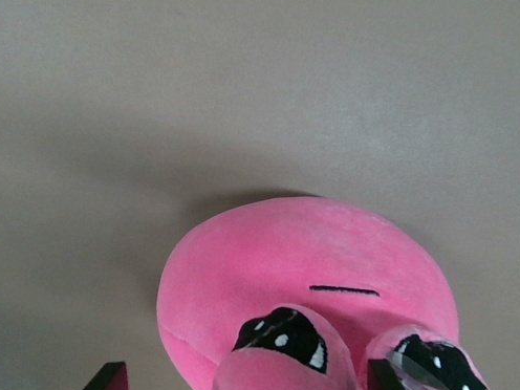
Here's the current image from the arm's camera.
In this picture, the bulging black eye at (438, 367) is positioned, with respect to the toy at (305, 269), to the right.
The way the bulging black eye at (438, 367) must go, vertically in the frame, to land at the toy at (305, 269) is up.
